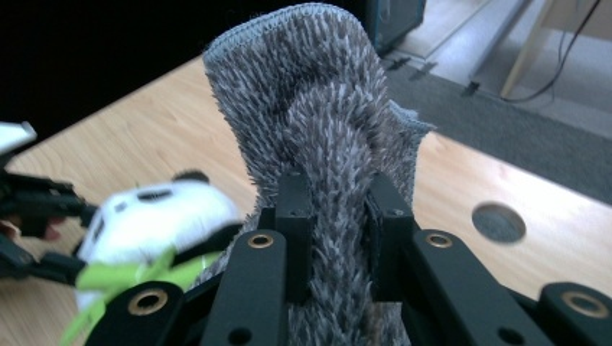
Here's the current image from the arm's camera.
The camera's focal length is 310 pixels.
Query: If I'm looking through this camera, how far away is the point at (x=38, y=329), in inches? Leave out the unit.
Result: 11.3
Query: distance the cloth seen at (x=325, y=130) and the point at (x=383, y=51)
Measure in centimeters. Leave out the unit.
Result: 176.7
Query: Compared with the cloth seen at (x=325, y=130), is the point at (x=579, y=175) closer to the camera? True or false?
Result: False.
